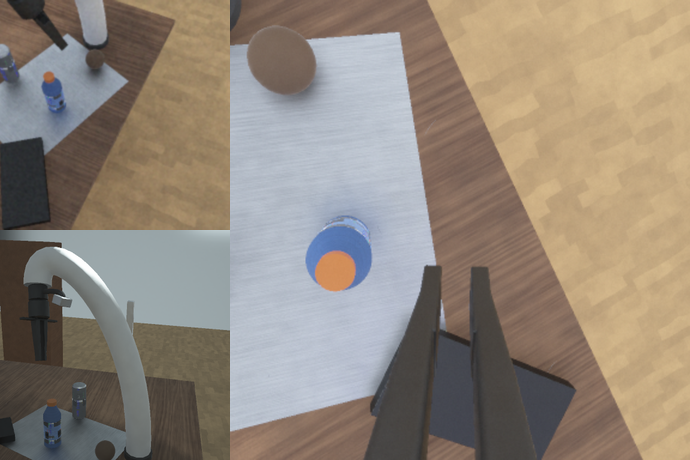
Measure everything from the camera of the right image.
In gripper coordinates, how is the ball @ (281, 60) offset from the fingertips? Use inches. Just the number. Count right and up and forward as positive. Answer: (-6.4, 3.0, 10.1)
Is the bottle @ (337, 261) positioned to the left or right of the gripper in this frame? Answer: left
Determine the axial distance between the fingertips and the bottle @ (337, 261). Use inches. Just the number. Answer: 5.1
